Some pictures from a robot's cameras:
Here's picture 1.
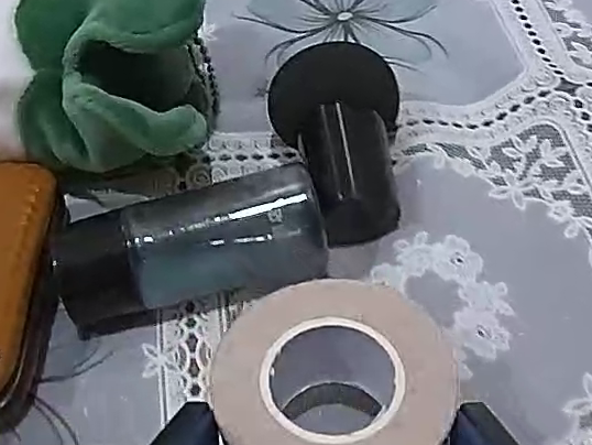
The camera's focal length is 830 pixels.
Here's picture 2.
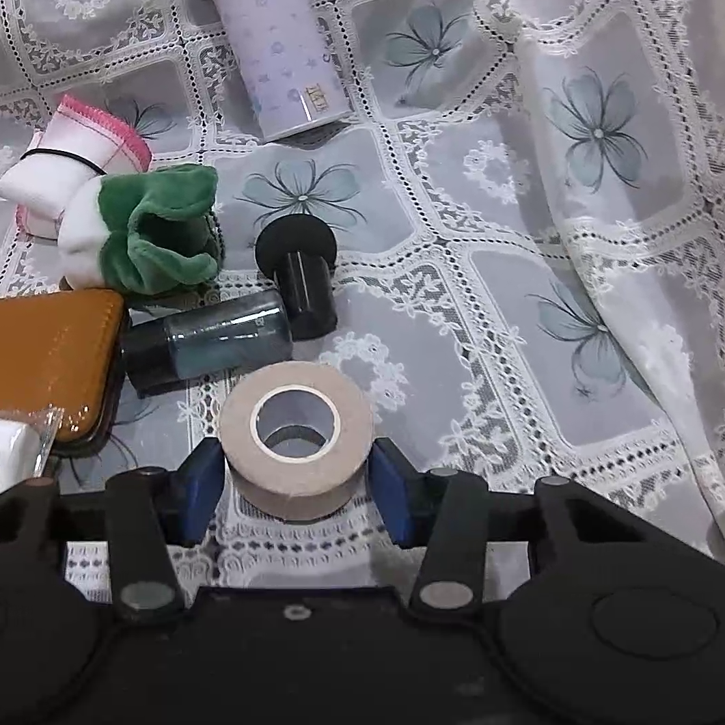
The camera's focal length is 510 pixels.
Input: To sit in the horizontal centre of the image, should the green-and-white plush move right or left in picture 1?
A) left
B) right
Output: B)
